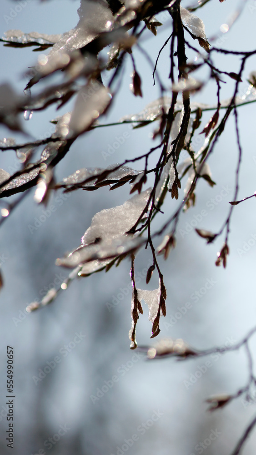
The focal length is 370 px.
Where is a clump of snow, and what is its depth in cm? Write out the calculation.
Location: (97, 171)
Edges: (57, 184), (140, 171)
Size in pixels = √((140 − 57)² + (184 − 171)²) = 84 px
Physical size ≈ 7.0 cm
Depth = focal length × physical size ÷ size in pixels = 370 × 7.0 ÷ 84 = 30.8 cm
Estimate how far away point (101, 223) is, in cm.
33.6
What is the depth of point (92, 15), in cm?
29.2
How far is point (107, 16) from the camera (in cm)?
29.4
